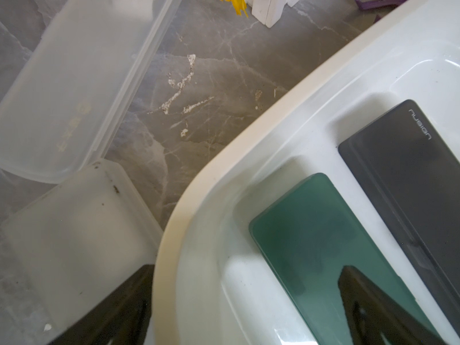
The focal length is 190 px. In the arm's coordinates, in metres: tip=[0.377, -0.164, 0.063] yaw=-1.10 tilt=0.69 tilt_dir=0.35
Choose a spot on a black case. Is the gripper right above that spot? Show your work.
Black case: at (459, 245)
Where the gripper would land: (237, 253)
Offset right in the picture ≈ 0.165 m
Offset up in the picture ≈ 0.006 m
Picture right, in the arm's axes = (cos(yaw), sin(yaw)) = (cos(-1.10), sin(-1.10)) = (0.454, -0.891)
Picture up, in the arm's axes = (-sin(yaw), cos(yaw)) = (0.891, 0.454)
Move = offset right * picture right + offset up * picture up = 0.165 * (0.454, -0.891) + 0.006 * (0.891, 0.454) = (0.080, -0.144) m
New position = tip + move = (0.377, -0.164) + (0.080, -0.144) = (0.457, -0.308) m
Length of the move = sqrt(0.080^2 + (-0.144)^2) = 0.165 m
Lined up (within 0.02 m)? 0.165 >= 0.02, so no
